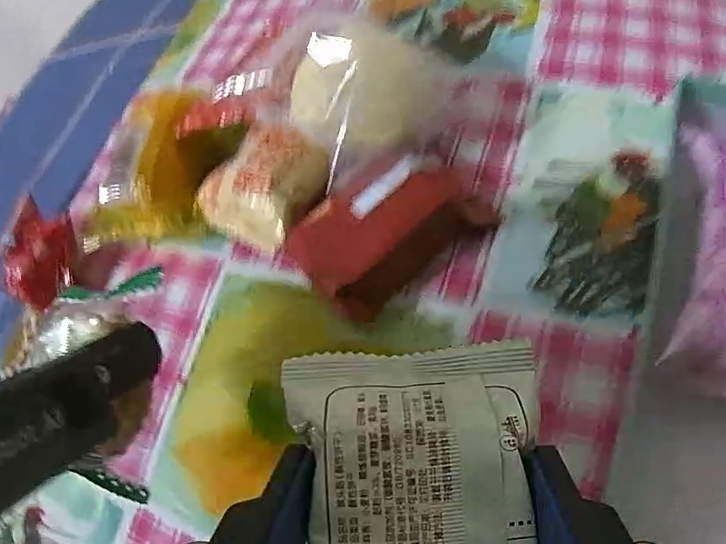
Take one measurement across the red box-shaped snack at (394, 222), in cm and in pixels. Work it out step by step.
Real span ≈ 6.9 cm
Endpoints: (313, 285), (455, 176)
Apparent span = sqrt((455 - 313)^2 + (285 - 176)^2) = 179 px
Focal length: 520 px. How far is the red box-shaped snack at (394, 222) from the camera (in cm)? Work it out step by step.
Distance = focal length * real span / apparent span = 520 * 6.9 / 179 = 20.0 cm
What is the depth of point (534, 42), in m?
0.238
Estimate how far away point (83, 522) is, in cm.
20.2
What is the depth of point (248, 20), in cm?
31.2
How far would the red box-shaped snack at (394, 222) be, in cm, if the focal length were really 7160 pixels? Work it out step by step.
Distance = focal length * real span / apparent span = 7160 * 6.9 / 179 = 276.0 cm
